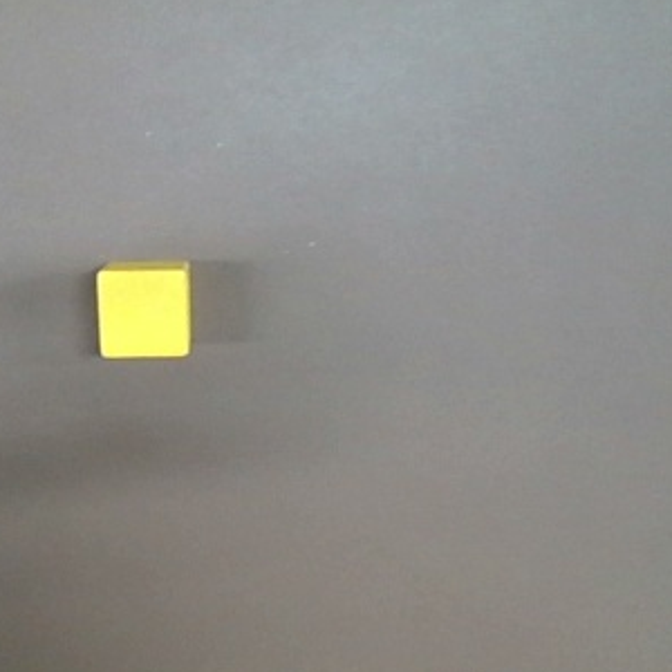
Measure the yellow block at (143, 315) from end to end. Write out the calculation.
Real size: about 5.3 cm
Edge pixels: (143, 263), (143, 357)
Apparent size = 357 - 263 = 94 px
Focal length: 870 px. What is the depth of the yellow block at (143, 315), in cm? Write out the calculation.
Distance = focal length * real size / apparent size = 870 * 5.3 / 94 = 49.1 cm
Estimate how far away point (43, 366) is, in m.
0.543
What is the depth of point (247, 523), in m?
0.571
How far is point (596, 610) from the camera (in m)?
0.591
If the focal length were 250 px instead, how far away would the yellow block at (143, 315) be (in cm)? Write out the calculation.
Distance = focal length * real size / apparent size = 250 * 5.3 / 94 = 14.1 cm
